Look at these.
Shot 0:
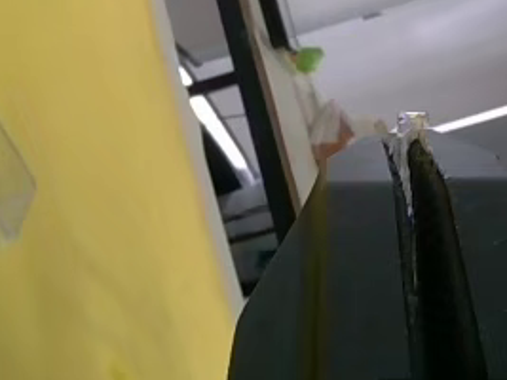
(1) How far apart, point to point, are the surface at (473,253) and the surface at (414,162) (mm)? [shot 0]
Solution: 25 mm
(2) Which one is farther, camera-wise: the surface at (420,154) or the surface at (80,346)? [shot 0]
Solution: the surface at (80,346)
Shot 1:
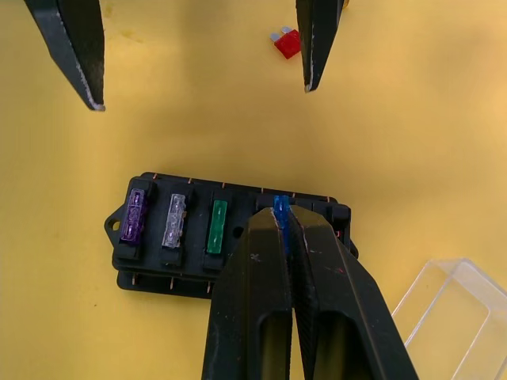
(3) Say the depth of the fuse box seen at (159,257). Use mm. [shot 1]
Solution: 125 mm
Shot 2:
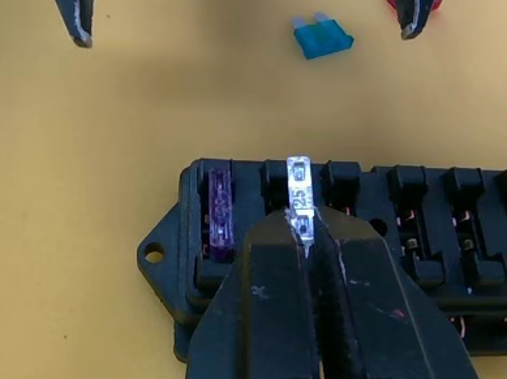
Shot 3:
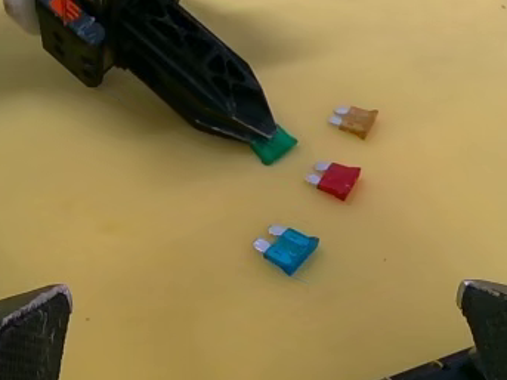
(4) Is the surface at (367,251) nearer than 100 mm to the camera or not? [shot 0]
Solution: yes
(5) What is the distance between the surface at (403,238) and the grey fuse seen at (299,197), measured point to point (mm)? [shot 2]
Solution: 40 mm
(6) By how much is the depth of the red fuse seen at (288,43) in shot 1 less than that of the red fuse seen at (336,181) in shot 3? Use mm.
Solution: 70 mm
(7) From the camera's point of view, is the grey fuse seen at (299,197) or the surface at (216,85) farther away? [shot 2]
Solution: the surface at (216,85)
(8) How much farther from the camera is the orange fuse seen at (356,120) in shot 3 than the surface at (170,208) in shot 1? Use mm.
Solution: 164 mm
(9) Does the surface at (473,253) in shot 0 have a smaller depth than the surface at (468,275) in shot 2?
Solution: yes
